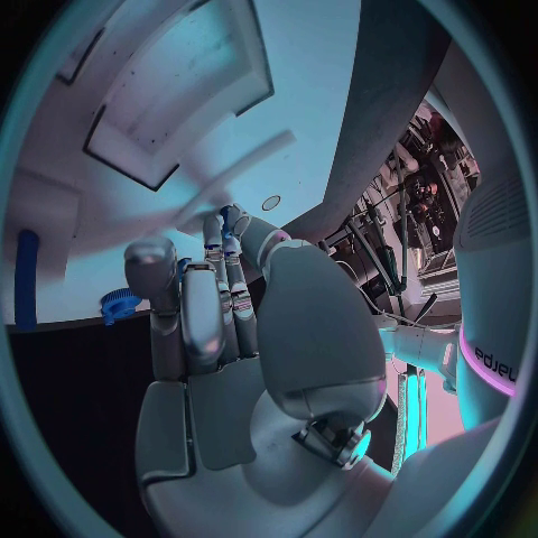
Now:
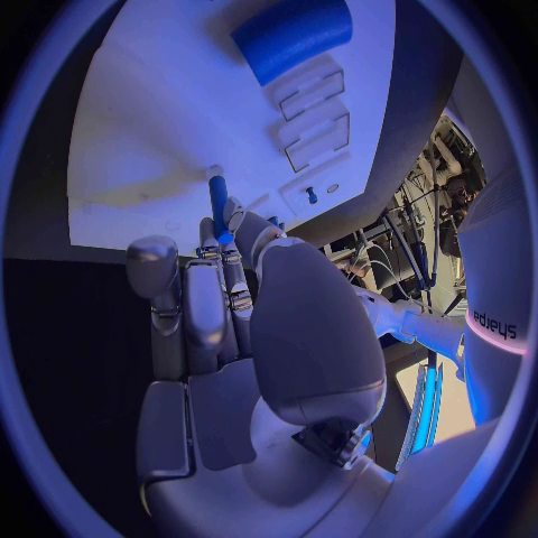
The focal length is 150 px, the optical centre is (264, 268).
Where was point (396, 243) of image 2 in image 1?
[358, 246]
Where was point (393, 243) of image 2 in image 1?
[355, 247]
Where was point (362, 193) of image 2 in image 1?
[320, 203]
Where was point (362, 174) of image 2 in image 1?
[319, 176]
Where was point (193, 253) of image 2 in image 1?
[104, 312]
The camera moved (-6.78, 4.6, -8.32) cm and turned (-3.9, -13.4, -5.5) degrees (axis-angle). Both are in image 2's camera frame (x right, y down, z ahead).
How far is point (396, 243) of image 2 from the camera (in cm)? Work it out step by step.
In image 1: (358, 246)
Lens distortion: too large to triangulate
Estimated depth ≈ 112.6 cm
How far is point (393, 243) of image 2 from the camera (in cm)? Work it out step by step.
In image 1: (355, 247)
Lens distortion: too large to triangulate
Estimated depth ≈ 113.6 cm
